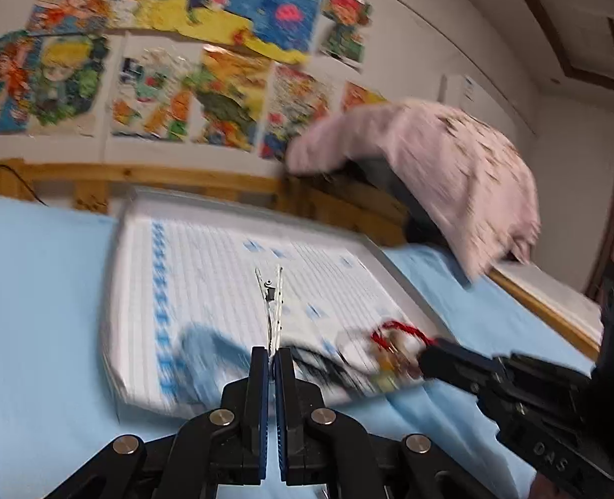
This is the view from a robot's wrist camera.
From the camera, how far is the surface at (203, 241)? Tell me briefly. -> It's about 12.6 in away.
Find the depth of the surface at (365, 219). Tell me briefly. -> I'd say 34.8 in.
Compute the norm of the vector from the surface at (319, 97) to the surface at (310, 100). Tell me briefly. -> I get 1.7 in.
